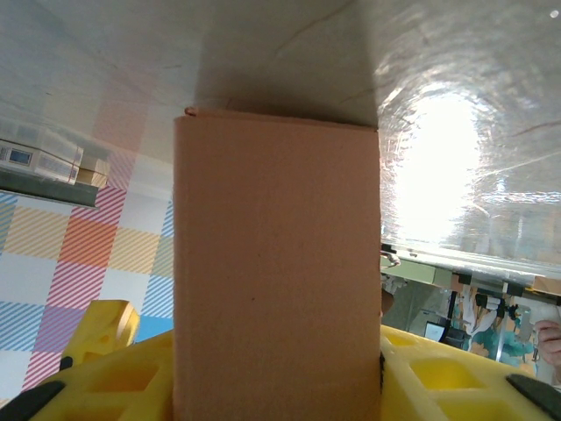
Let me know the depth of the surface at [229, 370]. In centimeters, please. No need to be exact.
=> 6cm
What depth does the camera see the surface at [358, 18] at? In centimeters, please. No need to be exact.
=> 4cm
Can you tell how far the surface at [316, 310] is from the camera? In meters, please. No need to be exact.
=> 0.07m
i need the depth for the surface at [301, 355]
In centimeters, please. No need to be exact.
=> 6cm
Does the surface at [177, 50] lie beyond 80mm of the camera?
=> No
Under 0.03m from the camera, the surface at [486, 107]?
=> No
